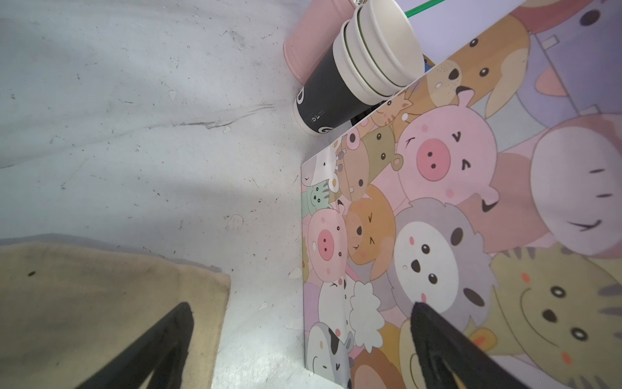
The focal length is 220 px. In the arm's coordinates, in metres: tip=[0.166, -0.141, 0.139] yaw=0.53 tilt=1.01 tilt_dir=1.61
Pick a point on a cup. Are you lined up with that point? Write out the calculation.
Cup: pixel (335, 95)
Going straight down, the gripper lands at: (225, 300)
Error right in the picture ≈ 0.074 m
Error up in the picture ≈ 0.190 m
Picture right, in the arm's axes = (cos(yaw), sin(yaw)) = (cos(0.53), sin(0.53)) = (0.863, 0.506)
Picture up, in the arm's axes = (-sin(yaw), cos(yaw)) = (-0.506, 0.863)
Move = error right × picture right + error up × picture up = 0.074 × (0.863, 0.506) + 0.190 × (-0.506, 0.863) = (-0.032, 0.201) m
New position = tip + move = (0.166, -0.141) + (-0.032, 0.201) = (0.134, 0.060) m
Distance to move = √((-0.032)² + 0.201²) = 0.204 m
Lined up (within 0.02 m)? 0.204 ≥ 0.02, so no
